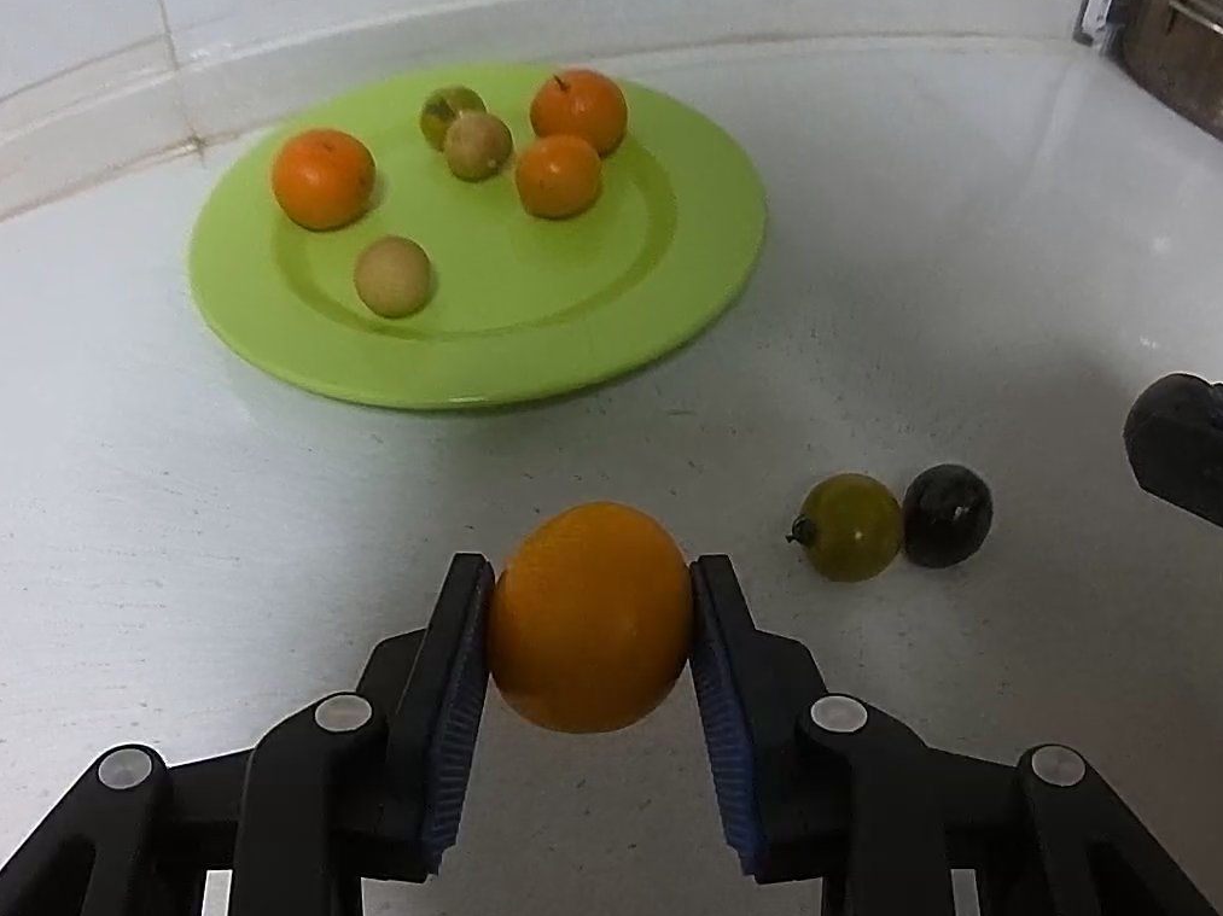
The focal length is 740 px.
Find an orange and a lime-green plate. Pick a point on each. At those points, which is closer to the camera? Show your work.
Orange: at (594, 594), depth ≈ 10.0 cm
Lime-green plate: at (534, 311), depth ≈ 24.2 cm
Comparison: 10.0 < 24.2
Closer to the camera: orange
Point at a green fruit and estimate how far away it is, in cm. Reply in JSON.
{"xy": [849, 524], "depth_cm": 17.0}
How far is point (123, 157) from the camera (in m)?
0.322
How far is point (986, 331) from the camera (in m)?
0.250
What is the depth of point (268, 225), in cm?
26.2
